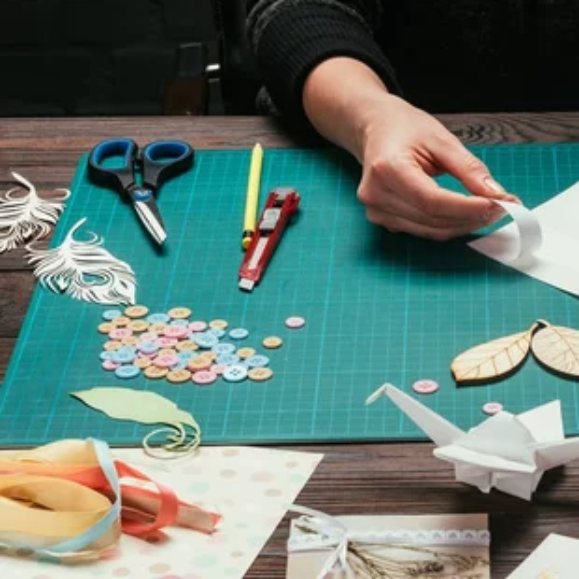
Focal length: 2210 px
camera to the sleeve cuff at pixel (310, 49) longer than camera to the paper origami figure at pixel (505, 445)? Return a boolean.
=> true
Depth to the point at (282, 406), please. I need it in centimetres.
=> 127
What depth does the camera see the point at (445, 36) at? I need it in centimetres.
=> 180
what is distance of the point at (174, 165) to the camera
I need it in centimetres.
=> 153
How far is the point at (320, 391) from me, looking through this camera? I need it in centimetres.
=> 128
